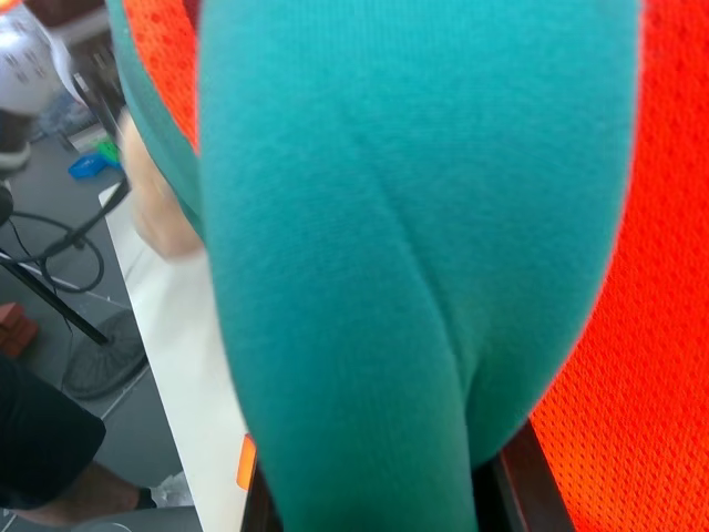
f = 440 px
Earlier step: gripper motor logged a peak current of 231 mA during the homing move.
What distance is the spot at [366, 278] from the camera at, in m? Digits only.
0.053

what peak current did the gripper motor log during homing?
It logged a peak of 231 mA.

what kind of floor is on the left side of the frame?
grey tiled floor

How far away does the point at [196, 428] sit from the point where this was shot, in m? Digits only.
0.288

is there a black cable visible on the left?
Yes, a black cable loops around on the left.

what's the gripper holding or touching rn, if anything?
can't tell, teal fabric blocks the view

